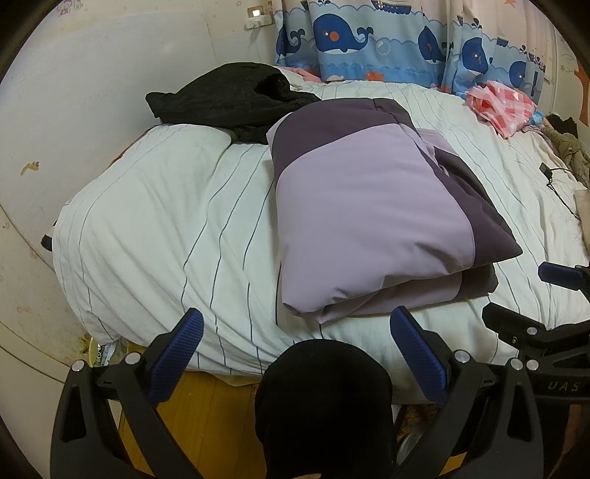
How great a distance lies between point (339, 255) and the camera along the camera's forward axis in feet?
0.670

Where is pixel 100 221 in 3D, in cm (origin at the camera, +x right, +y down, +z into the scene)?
(-33.2, -4.4, 28.3)

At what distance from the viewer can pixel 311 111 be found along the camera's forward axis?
307 mm

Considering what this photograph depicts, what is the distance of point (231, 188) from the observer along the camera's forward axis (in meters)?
0.457

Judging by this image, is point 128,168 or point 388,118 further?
point 128,168

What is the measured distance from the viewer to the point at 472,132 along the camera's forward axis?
0.545 metres

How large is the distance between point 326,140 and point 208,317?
27.4 cm

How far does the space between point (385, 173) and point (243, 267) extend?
22.2 cm

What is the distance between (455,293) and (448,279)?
25mm

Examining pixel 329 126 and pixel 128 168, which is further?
pixel 128 168

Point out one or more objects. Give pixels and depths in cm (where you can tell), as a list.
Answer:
- black cable (545, 170)
- white striped bed cover (166, 221): 34.0 cm
- pink checked plastic bag (502, 105)
- black garment (229, 96): 55.7 cm

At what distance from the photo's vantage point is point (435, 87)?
833 mm

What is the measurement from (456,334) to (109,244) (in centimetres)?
50.9

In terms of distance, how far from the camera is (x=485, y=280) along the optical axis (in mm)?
217

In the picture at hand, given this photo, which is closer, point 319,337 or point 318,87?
point 319,337

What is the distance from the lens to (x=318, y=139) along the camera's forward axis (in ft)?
0.877

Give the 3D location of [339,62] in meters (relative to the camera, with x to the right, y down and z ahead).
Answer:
(0.224, -0.932, 0.852)

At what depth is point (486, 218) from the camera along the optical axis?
0.173 metres
